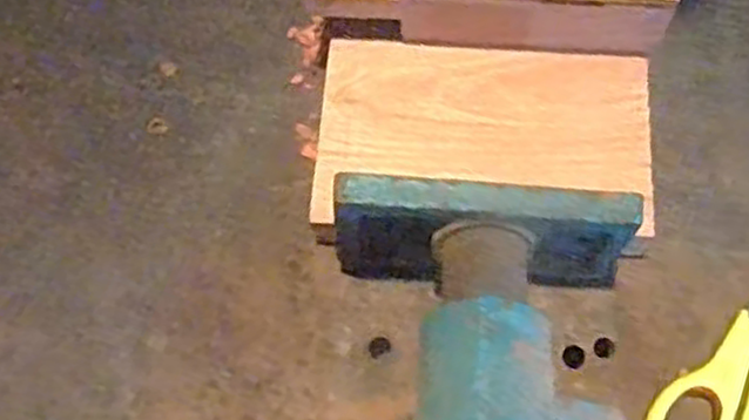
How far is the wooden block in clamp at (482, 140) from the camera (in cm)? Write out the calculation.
Edge pixels: (316, 140), (652, 155)
True size: about 16.6 cm
Size in the image = sqrt((652 - 316)^2 + (155 - 140)^2) = 336 px
Focal length: about 870 px
Distance from the camera = focal length * true size / size in the image = 870 * 16.6 / 336 = 43.0 cm
